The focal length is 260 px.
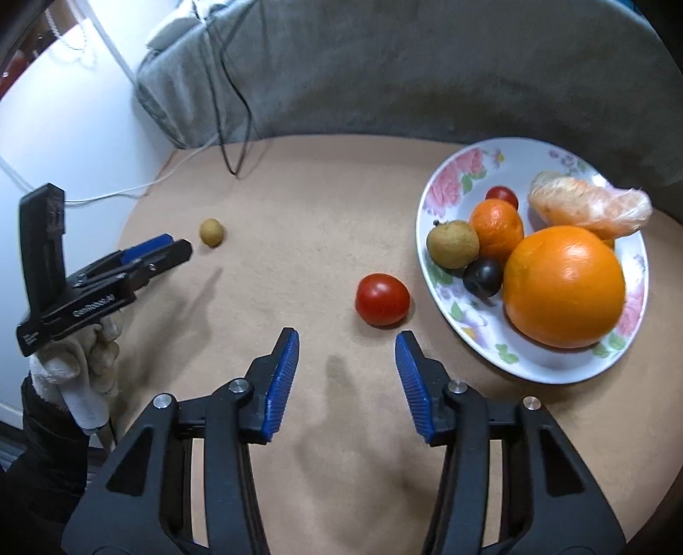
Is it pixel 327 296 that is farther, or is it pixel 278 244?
pixel 278 244

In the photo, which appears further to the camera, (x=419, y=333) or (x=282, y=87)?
(x=282, y=87)

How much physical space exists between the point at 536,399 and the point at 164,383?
257mm

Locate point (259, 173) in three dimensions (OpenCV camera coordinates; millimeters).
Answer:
(-93, -107, 270)

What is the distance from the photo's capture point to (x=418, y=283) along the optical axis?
0.167 metres

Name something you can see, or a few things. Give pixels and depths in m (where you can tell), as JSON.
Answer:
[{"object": "dark plum", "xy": [483, 276], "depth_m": 0.126}, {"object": "tan fruit", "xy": [453, 244], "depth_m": 0.128}, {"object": "floral plate", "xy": [453, 171], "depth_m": 0.168}, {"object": "red tomato", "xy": [382, 299], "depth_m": 0.144}, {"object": "small tomato", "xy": [503, 195]}]

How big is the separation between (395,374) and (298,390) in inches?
2.42

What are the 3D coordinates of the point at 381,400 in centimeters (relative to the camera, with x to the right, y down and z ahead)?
(2.2, 7.5, 13.8)

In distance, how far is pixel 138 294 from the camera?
0.242 metres

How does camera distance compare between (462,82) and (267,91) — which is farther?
(267,91)

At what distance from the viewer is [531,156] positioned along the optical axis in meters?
0.154

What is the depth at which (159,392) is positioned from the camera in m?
0.174

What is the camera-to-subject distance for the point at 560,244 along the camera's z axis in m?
0.091

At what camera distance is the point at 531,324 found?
10.3cm

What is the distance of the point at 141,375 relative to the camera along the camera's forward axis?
0.187m

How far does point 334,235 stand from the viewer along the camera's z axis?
0.665ft

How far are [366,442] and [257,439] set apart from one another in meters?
0.090

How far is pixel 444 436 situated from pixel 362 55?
0.252 metres
